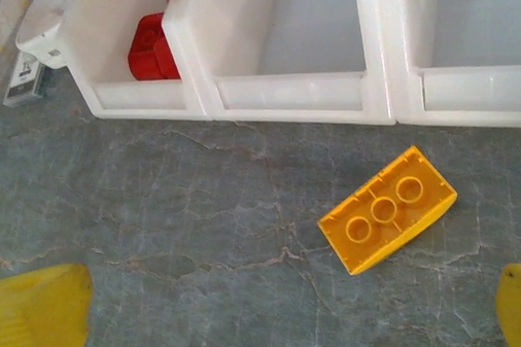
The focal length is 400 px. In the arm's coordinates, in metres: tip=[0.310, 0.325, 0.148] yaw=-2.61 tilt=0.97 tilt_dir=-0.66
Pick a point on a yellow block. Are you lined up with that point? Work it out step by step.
Yellow block: pixel (407, 197)
Going straight down, the gripper lands at: (418, 297)
Error right in the image ≈ 0.005 m (as if seen from straight overhead; perspective puts the point's pixel left of the landing spot)
Error up in the image ≈ 0.046 m
Image right, in the arm's axes = (cos(yaw), sin(yaw)) = (cos(-2.61), sin(-2.61)) = (-0.862, -0.507)
Image up, in the arm's axes = (-sin(yaw), cos(yaw)) = (0.507, -0.862)
Move = error right * image right + error up * image up = 0.005 * (-0.862, -0.507) + 0.046 * (0.507, -0.862) = (0.019, -0.042) m
Goal = tip + move = (0.310, 0.325) + (0.019, -0.042) = (0.329, 0.283) m
Length of the move = sqrt(0.019^2 + (-0.042)^2) = 0.046 m
Lined up (within 0.02 m)? 0.046 >= 0.02, so no
